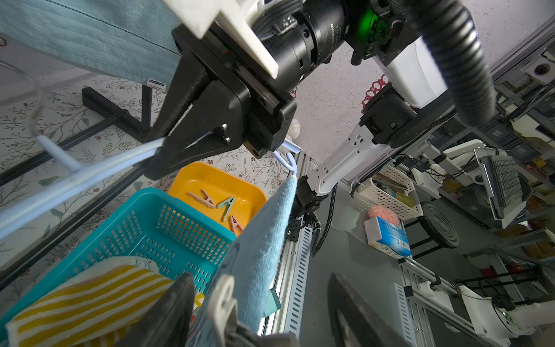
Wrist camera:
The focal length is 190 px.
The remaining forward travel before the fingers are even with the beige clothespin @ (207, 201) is 36 cm.
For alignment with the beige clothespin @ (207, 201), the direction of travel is left.
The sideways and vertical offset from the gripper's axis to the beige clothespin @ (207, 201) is 15 cm left and 21 cm down.
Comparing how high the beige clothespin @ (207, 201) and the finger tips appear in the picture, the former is higher.
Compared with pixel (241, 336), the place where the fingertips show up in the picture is higher.
